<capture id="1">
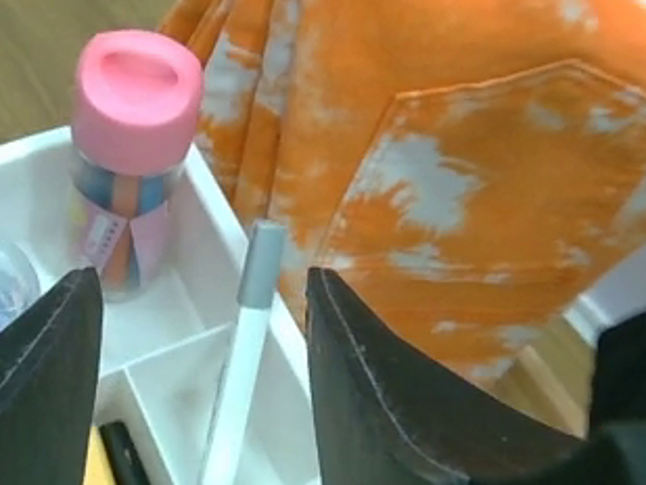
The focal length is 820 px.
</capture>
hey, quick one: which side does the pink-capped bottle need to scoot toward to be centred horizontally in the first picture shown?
right

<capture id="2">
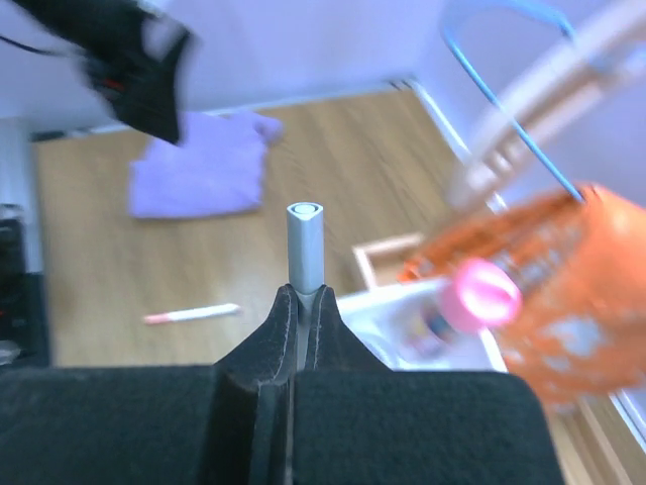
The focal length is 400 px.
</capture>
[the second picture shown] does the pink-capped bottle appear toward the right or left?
right

